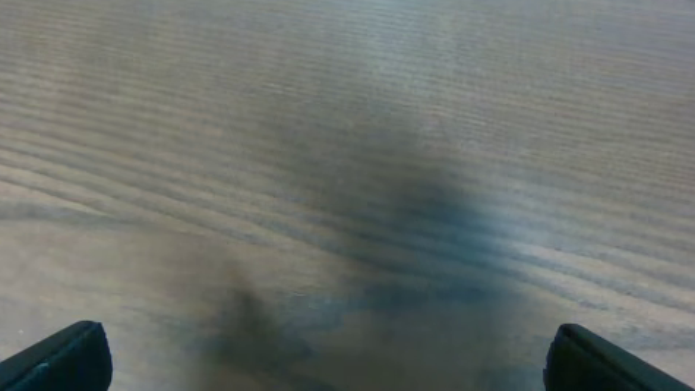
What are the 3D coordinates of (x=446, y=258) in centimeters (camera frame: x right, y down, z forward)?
(3.9, 2.5, 19.1)

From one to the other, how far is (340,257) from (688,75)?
19.4cm

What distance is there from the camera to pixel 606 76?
0.235m

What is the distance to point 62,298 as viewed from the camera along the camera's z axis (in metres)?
0.179

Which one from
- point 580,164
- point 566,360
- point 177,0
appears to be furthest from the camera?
point 177,0

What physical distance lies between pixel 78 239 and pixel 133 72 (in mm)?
89

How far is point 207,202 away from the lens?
0.199 m

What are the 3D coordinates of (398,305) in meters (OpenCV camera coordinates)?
(0.019, 0.041, 0.182)

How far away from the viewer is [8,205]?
19.6 cm

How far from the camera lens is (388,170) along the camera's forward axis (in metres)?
0.208

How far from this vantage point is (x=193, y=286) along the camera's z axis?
183 millimetres

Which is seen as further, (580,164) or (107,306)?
(580,164)

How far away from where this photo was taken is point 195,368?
169 millimetres

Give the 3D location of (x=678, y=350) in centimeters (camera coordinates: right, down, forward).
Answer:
(11.9, 5.6, 17.7)

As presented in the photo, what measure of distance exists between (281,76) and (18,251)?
13.8cm

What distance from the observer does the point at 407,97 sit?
0.743 ft

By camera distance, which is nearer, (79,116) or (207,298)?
(207,298)

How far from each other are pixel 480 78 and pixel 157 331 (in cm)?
18.2

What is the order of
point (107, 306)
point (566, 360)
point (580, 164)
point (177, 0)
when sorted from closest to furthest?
point (566, 360), point (107, 306), point (580, 164), point (177, 0)

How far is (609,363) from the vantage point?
0.079 m

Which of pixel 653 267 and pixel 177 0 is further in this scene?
pixel 177 0

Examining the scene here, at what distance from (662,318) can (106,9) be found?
0.297m

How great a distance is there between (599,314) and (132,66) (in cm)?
23.5
